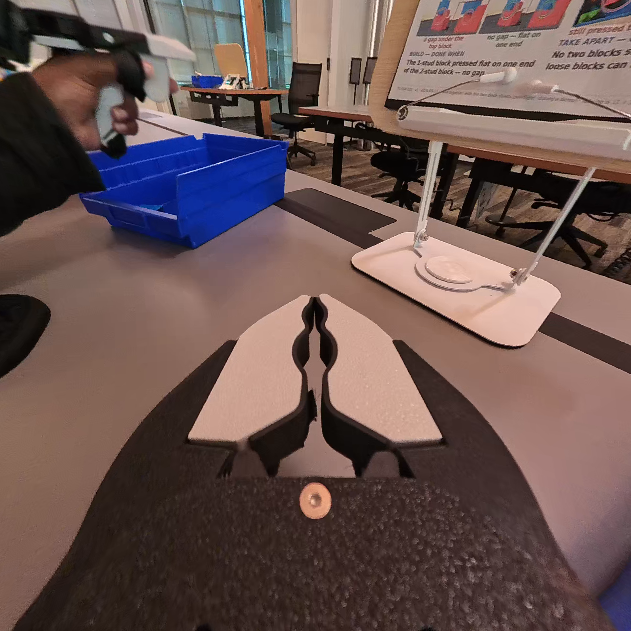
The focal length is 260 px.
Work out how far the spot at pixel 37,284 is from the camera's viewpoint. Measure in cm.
31.8
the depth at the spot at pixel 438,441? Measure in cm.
6.4
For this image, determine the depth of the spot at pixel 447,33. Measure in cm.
25.1
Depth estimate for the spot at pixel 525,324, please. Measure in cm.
27.8
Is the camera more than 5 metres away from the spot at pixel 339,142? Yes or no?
no
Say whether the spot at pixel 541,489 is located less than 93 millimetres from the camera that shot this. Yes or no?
no
